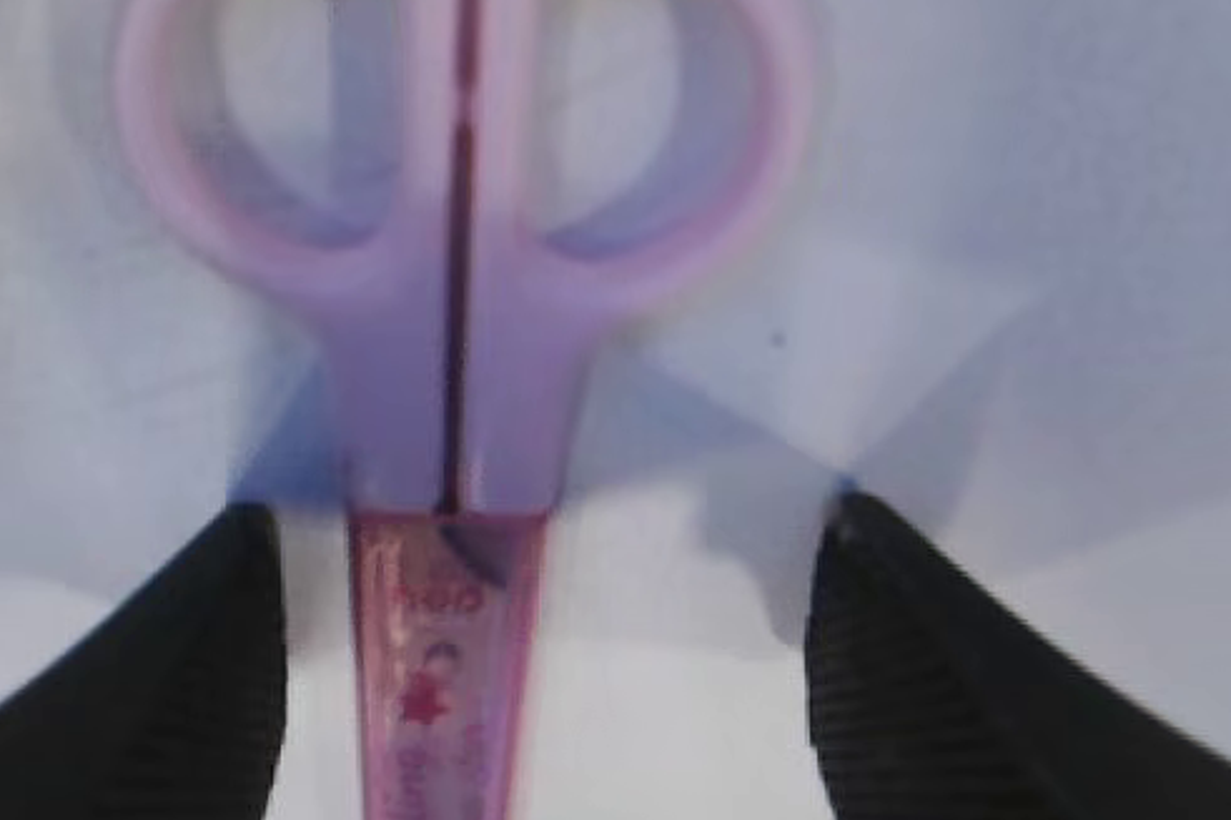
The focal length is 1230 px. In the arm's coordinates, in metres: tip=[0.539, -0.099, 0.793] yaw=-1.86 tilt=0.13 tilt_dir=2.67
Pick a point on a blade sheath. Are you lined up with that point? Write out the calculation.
Blade sheath: pixel (455, 700)
Spot straight below the gripper: (539, 534)
Gap right in the picture ≈ -0.008 m
Gap up in the picture ≈ -0.013 m
Picture right, in the arm's axes = (cos(yaw), sin(yaw)) = (cos(-1.86), sin(-1.86)) = (-0.285, -0.958)
Picture up, in the arm's axes = (-sin(yaw), cos(yaw)) = (0.958, -0.285)
Move = gap right · picture right + gap up · picture up = -0.008 · (-0.285, -0.958) + (-0.013) · (0.958, -0.285) = (-0.010, 0.011) m
Target = tip + move = (0.539, -0.099) + (-0.010, 0.011) = (0.529, -0.088) m
Length of the move = √((-0.010)² + 0.011²) = 0.015 m
Lined up (within 0.02 m)? 0.015 < 0.02, so yes
